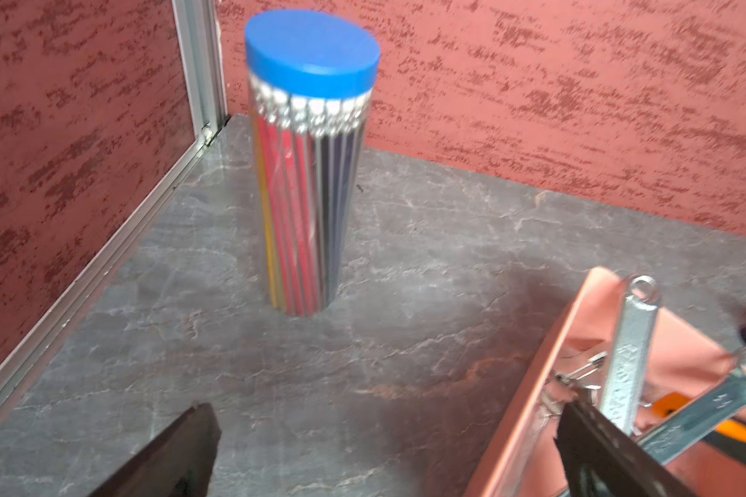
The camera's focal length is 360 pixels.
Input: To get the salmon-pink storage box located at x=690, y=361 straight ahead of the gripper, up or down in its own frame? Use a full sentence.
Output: For pointing at the salmon-pink storage box located at x=690, y=361, the required vertical shift in the gripper's frame is down.
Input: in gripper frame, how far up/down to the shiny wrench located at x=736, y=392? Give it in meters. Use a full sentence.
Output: In the tool frame, the vertical correction needed to align with the shiny wrench located at x=736, y=392 is 0.117 meters down.
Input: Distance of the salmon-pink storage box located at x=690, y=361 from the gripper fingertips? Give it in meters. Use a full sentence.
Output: The salmon-pink storage box located at x=690, y=361 lies roughly 0.300 meters from the fingertips.
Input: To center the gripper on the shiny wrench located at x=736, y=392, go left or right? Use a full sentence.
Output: Relative to the gripper, the shiny wrench located at x=736, y=392 is on the right.
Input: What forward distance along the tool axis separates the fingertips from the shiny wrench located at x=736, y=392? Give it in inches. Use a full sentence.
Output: Measured along the approach axis, the fingertips are short of the shiny wrench located at x=736, y=392 by 3.9 inches.
